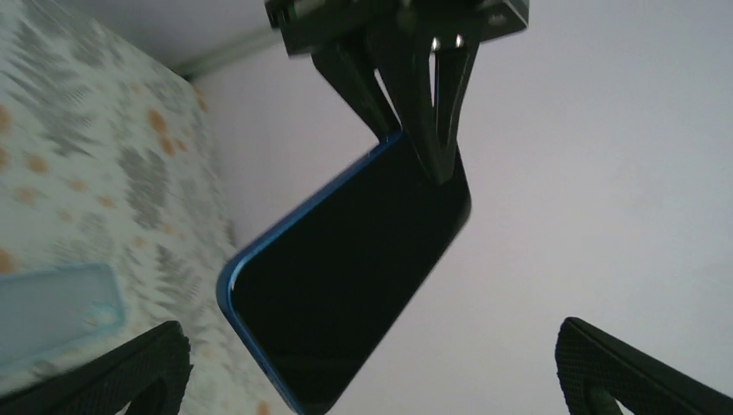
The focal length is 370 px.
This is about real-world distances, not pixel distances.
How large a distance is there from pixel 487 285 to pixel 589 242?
6.43 inches

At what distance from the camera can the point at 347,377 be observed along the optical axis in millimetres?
139

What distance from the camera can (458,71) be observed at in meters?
0.17

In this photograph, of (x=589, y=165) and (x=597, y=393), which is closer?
(x=597, y=393)

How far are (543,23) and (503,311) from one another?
46.2 centimetres

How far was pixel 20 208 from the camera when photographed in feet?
1.12

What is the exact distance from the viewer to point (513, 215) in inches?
23.04

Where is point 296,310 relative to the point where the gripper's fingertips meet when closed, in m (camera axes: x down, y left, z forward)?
(-0.001, 0.025, 0.026)

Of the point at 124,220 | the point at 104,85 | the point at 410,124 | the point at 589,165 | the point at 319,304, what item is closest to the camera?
the point at 319,304

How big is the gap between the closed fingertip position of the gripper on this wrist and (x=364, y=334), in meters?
0.05

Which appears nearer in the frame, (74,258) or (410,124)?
(410,124)

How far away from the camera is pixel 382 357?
60.5 cm

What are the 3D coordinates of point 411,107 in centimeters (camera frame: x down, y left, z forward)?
(-4.3, -1.8, 15.3)

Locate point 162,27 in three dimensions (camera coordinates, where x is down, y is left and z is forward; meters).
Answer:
(-0.310, 0.348, 0.621)

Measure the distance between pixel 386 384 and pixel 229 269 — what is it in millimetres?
560

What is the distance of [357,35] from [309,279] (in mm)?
100

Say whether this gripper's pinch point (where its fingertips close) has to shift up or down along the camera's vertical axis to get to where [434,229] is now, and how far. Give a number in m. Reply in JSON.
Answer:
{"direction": "up", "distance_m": 0.025}

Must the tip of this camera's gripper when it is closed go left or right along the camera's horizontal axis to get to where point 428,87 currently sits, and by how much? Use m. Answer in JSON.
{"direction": "right", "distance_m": 0.022}

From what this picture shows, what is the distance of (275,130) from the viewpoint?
0.70 metres

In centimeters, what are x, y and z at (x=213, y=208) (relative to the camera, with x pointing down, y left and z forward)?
(-0.4, 26.9, 64.2)

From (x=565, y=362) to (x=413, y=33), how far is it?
0.374ft

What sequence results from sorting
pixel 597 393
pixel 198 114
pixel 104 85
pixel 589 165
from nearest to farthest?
pixel 597 393 < pixel 104 85 < pixel 589 165 < pixel 198 114

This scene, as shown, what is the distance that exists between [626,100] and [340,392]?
0.63 m

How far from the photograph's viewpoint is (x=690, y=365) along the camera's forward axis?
20.26 inches

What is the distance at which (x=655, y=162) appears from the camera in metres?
0.54

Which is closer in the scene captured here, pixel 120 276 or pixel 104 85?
pixel 120 276

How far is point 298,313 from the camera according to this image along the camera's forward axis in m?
0.12
